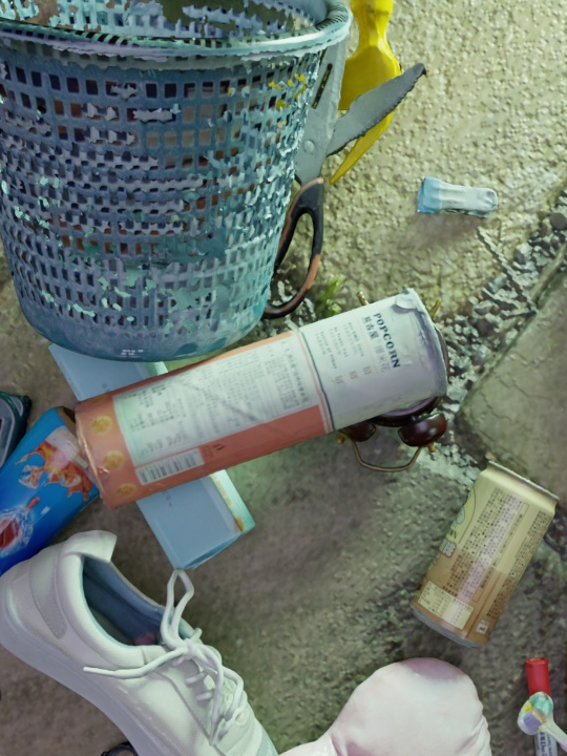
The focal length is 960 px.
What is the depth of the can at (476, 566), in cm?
65.5
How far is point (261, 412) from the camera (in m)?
0.55
